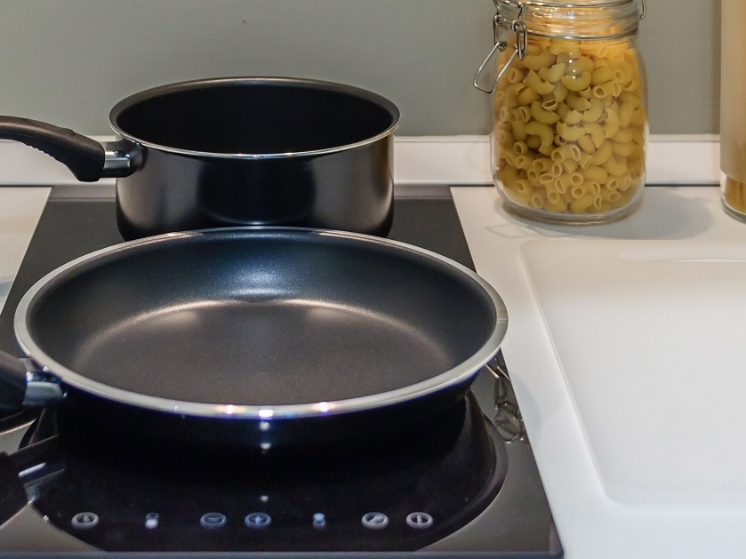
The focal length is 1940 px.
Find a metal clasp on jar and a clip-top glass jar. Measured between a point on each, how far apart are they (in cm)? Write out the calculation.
Metal clasp on jar: pixel (503, 43), depth: about 131.6 cm
Clip-top glass jar: pixel (568, 94), depth: about 128.4 cm
Difference in the image plane: about 5.3 cm
Depth difference = 131.6 - 128.4 = 3.2 cm
Total distance = sqrt(difference in the image plane^2 + depth difference^2) = sqrt(5.3^2 + 3.2^2) = 6.2 cm
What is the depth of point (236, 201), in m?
1.222
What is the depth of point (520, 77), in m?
1.301
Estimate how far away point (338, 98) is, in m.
1.339
